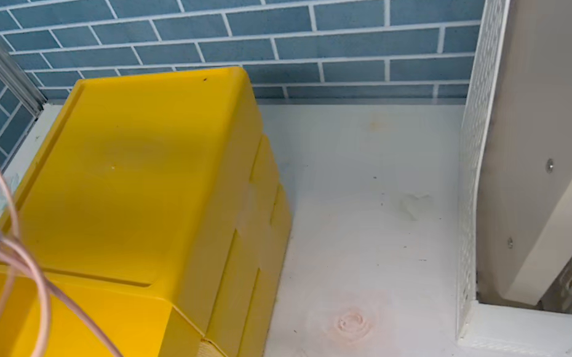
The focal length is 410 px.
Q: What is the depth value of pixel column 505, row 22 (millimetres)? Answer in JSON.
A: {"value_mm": 342}
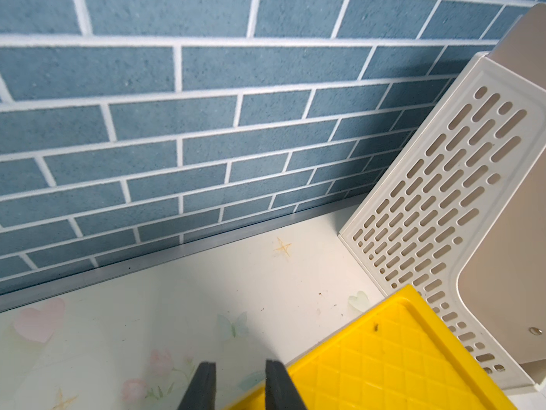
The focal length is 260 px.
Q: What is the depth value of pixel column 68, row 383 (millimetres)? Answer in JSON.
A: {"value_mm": 239}
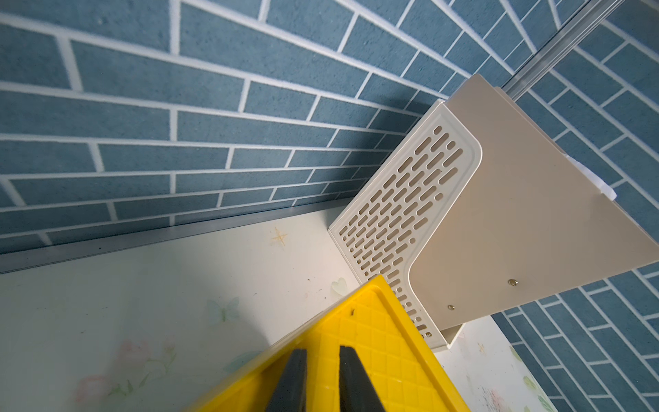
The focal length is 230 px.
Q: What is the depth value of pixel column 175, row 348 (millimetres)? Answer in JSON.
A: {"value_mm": 260}
